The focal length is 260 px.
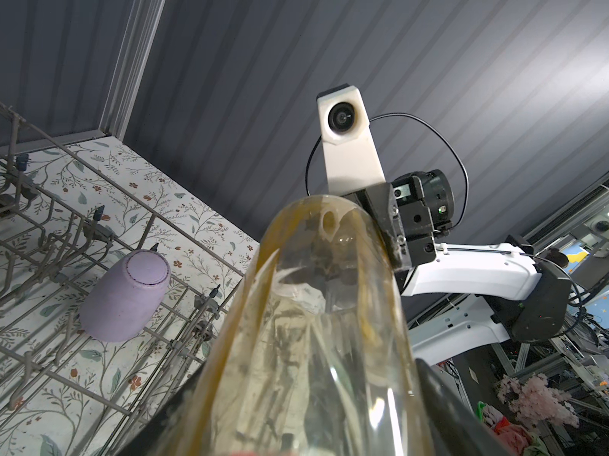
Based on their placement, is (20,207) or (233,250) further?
(233,250)

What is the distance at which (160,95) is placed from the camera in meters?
0.634

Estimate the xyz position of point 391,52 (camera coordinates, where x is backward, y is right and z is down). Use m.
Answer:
(-0.521, 0.179, -0.339)

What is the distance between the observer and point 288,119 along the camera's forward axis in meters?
0.610

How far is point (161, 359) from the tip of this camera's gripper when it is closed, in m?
0.377

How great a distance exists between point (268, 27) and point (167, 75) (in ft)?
0.871

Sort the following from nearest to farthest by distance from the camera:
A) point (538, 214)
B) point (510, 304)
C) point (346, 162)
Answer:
1. point (346, 162)
2. point (510, 304)
3. point (538, 214)

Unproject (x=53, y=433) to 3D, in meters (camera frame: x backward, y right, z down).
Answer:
(-0.282, -0.269, 0.207)

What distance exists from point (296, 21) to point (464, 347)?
2.114 feet

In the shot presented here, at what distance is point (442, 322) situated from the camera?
42.4 cm

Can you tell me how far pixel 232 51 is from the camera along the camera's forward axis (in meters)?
0.567

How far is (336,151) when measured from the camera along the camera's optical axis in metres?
0.191

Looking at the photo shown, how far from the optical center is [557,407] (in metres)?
2.068

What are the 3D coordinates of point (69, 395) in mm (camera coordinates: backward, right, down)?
(-307, -276, 184)

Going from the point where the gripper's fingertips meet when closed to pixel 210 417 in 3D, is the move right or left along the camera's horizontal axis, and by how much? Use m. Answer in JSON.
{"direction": "left", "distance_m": 0.025}

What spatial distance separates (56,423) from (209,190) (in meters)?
0.532

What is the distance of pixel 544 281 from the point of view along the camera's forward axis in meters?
0.314

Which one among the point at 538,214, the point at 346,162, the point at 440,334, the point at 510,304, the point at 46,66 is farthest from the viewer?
the point at 538,214

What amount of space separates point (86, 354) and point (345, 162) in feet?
1.322

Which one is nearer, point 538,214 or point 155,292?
point 155,292

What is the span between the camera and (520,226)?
2.091ft

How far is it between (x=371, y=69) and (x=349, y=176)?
1.501 ft

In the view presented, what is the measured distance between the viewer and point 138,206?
0.553m

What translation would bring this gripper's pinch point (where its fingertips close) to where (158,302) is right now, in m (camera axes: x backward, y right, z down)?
(-0.230, -0.185, 0.037)

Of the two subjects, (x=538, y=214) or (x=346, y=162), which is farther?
(x=538, y=214)

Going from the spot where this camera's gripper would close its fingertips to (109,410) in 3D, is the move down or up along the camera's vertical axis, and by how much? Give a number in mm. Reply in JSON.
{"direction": "down", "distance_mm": 159}

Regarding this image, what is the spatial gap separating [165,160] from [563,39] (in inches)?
36.05
